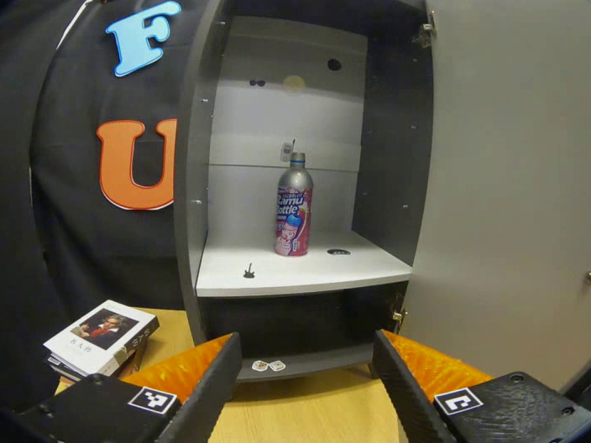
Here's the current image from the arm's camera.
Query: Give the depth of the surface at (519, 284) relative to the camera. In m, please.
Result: ~0.218 m.
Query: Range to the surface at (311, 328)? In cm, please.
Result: ~52.0 cm.
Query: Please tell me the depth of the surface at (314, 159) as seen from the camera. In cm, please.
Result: ~58.3 cm.
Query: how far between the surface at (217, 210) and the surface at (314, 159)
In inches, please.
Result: ~9.7 in.
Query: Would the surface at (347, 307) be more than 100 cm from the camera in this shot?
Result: Nope.
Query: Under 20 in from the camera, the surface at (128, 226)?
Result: Nope.
